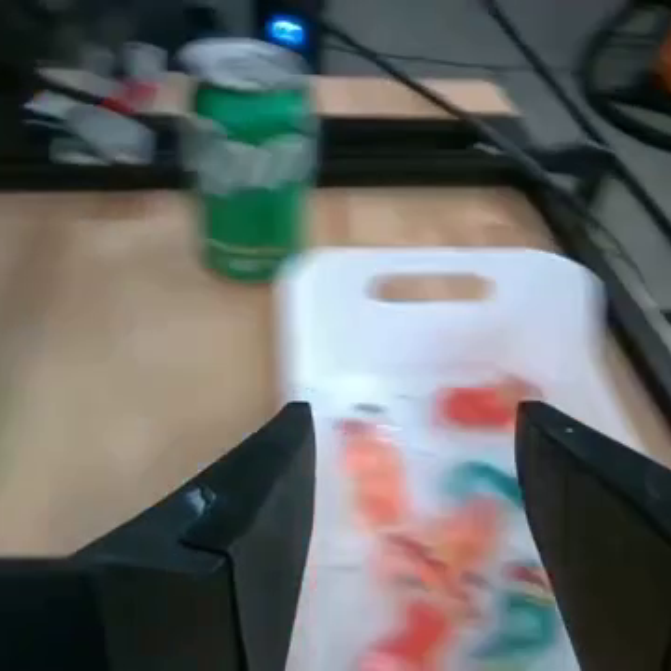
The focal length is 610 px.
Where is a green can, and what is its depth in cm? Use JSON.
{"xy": [250, 136], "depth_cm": 29.0}
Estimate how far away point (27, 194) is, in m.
0.40
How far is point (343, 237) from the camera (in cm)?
40.5
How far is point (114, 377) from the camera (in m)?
0.31
